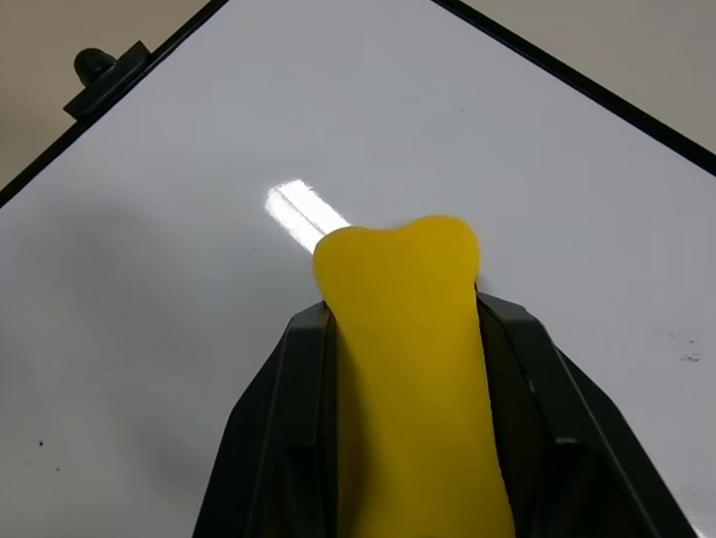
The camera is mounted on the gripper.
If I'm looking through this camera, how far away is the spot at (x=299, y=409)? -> About 0.066 m
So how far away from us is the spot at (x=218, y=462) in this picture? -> About 0.060 m
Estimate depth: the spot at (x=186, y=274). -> About 0.127 m
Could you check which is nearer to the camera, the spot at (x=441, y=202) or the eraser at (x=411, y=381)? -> The eraser at (x=411, y=381)
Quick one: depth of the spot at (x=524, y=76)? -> About 0.130 m
